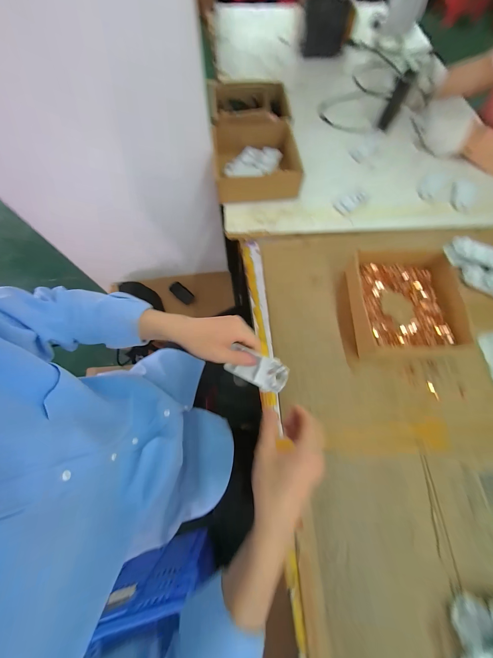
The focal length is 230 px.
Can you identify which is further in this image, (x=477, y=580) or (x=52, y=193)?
(x=52, y=193)

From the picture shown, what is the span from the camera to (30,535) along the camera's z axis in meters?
0.20

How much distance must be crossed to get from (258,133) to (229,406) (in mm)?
1012

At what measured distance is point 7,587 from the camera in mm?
173

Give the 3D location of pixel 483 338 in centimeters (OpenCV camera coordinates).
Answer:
(46.6, 1.8, 45.2)

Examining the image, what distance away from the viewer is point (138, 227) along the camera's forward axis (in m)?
0.72

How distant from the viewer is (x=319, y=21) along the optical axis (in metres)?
0.76

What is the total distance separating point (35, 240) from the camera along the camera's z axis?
1.50 metres

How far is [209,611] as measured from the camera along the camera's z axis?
266 mm

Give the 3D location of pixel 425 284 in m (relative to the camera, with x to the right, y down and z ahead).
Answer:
(0.373, -0.092, 0.480)

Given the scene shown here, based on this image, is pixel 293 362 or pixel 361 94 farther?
pixel 361 94

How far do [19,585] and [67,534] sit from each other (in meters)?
0.05

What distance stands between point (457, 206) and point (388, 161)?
0.706 ft

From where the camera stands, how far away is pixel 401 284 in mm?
494

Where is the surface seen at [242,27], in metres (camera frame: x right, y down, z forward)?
(-0.014, -1.121, 0.857)

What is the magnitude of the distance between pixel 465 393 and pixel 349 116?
800mm

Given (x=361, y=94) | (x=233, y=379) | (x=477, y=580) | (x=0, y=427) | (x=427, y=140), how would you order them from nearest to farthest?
(x=0, y=427) → (x=477, y=580) → (x=427, y=140) → (x=361, y=94) → (x=233, y=379)

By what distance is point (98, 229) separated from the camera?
0.70 m

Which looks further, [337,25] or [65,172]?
[337,25]

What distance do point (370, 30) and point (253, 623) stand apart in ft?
5.19

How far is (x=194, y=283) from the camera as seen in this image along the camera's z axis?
3.126 feet

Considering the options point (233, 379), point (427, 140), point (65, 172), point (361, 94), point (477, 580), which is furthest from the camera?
point (233, 379)

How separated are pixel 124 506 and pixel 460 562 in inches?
19.64
